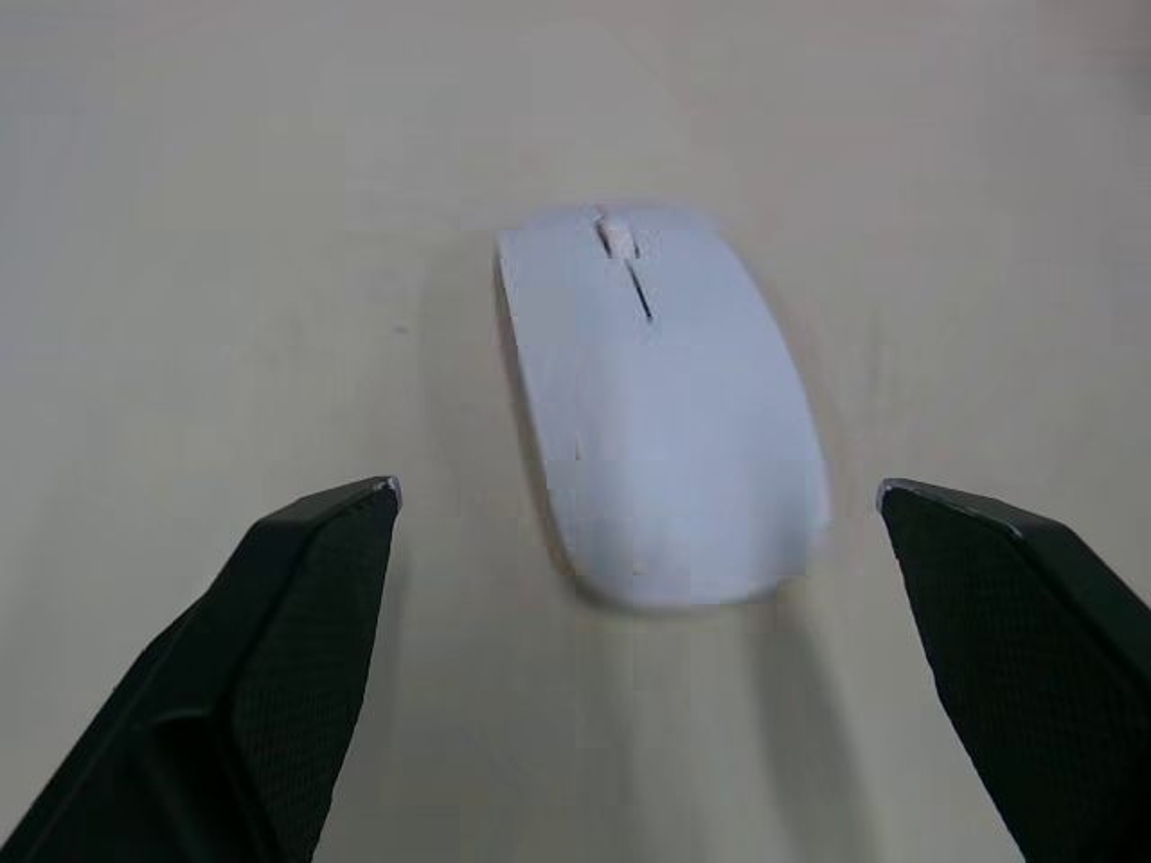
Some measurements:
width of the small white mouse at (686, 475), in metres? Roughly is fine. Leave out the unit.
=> 0.05
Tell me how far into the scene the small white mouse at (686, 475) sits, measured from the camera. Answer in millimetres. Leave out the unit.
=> 127
